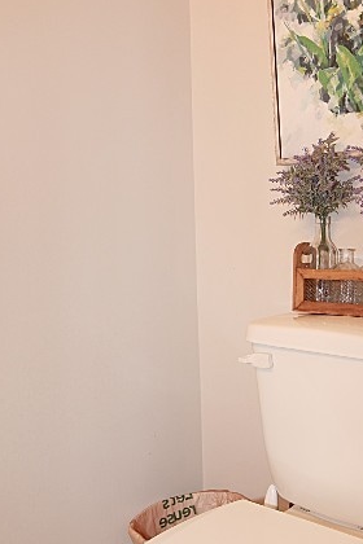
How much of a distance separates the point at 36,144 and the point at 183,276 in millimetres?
555

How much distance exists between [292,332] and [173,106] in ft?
2.52

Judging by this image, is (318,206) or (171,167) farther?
(171,167)

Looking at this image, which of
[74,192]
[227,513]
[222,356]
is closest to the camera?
[227,513]

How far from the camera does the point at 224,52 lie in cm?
169

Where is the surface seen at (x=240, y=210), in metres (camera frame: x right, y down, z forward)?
(0.16, -0.16, 1.68)

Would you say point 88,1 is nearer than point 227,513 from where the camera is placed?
No

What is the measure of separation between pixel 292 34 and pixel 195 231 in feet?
1.93

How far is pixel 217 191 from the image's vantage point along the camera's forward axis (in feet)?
5.70

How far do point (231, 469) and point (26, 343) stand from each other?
2.31ft

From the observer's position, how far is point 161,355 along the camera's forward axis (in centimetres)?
171

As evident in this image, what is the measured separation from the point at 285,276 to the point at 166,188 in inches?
16.0

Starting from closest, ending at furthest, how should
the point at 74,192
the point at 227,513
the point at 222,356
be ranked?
the point at 227,513 < the point at 74,192 < the point at 222,356

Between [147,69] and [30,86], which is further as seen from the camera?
[147,69]

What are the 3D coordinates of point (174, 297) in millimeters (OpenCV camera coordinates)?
(-18, 69, 1743)

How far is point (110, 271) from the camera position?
158 centimetres

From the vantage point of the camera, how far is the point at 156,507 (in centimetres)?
167

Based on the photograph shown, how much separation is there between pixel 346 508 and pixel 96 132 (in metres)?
1.01

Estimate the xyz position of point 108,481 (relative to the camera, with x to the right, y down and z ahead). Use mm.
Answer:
(-178, 515, 1590)

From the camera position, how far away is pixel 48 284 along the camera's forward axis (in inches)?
57.1

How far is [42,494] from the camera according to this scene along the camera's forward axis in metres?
1.45

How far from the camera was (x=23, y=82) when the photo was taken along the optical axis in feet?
4.58

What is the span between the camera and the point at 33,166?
142cm
